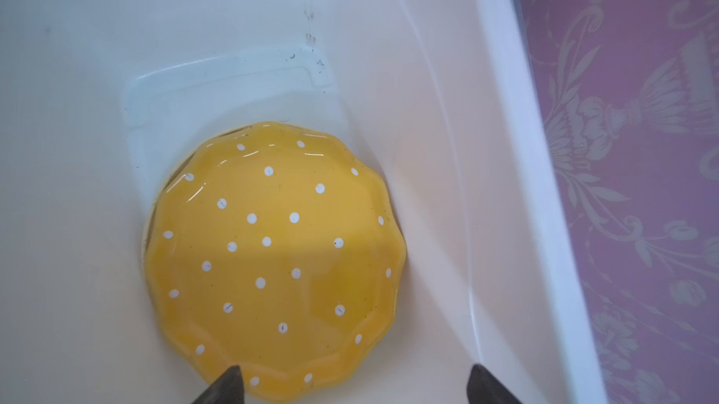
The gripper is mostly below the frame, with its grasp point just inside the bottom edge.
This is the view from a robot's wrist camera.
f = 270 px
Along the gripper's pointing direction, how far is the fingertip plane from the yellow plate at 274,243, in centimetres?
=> 12.1 cm in the pointing direction.
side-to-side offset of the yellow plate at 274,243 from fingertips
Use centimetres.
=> From here, 6.3 cm left.
